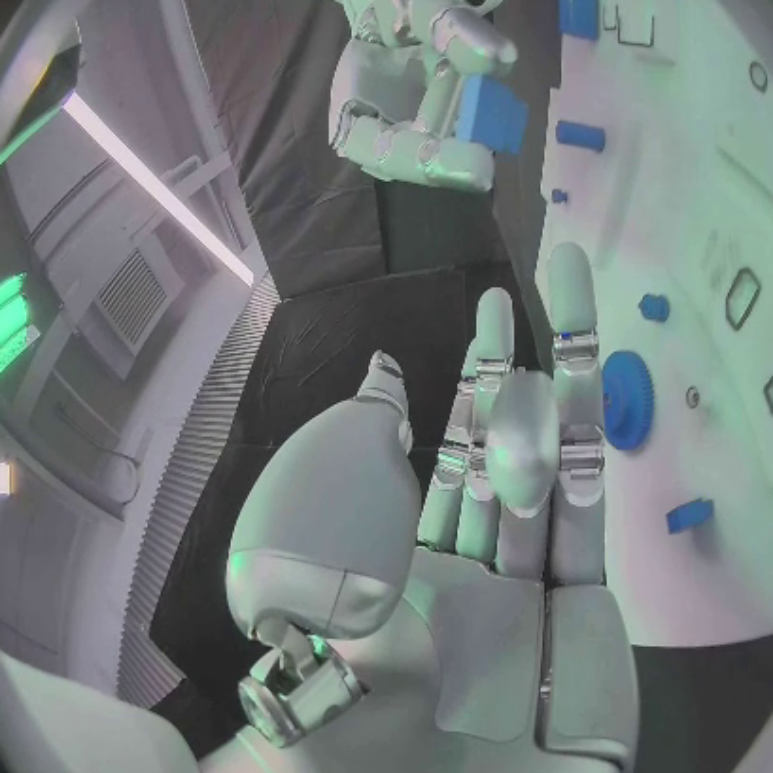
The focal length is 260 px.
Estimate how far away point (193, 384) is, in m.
1.38
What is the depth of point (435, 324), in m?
1.02
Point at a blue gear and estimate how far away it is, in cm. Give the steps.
Location: (626, 377)
Edge pixels: (628, 352), (628, 450)
Apparent span = 450 - 352 = 98 px
Actual span ≈ 5.6 cm
Distance = focal length × actual span / apparent span = 260 × 5.6 / 98 = 14.9 cm
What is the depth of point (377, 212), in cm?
102.5
